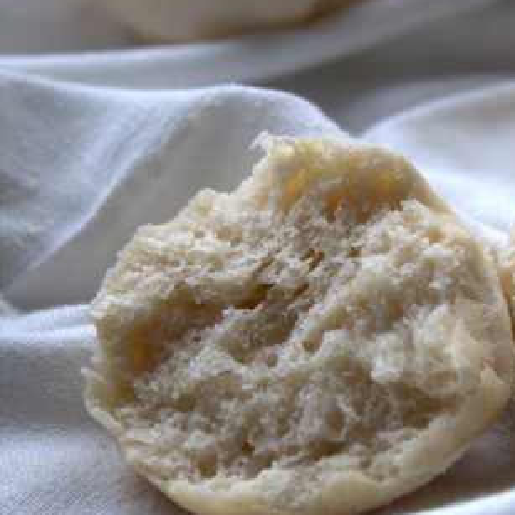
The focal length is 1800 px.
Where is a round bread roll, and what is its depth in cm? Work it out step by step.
Location: (301, 339)
Edge pixels: (96, 416), (492, 269)
Span in pixels = √((492 - 96)² + (416 - 269)²) = 422 px
Actual span ≈ 6.0 cm
Distance = focal length · actual span / span in pixels = 1800 · 6.0 / 422 = 25.6 cm
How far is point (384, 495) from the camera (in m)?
0.244
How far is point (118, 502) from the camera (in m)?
0.259
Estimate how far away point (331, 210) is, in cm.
26.6
